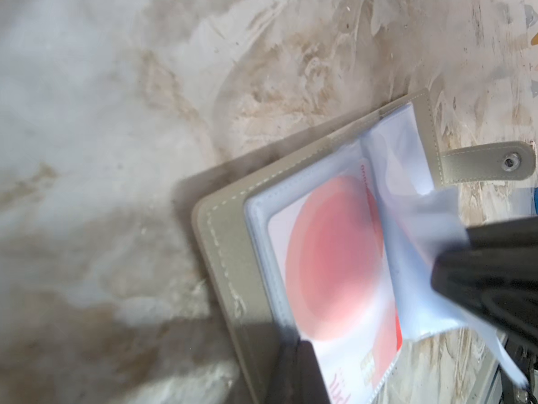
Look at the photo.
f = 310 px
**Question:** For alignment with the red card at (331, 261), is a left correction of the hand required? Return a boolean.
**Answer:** false

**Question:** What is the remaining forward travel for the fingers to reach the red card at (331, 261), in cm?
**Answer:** 2.5 cm

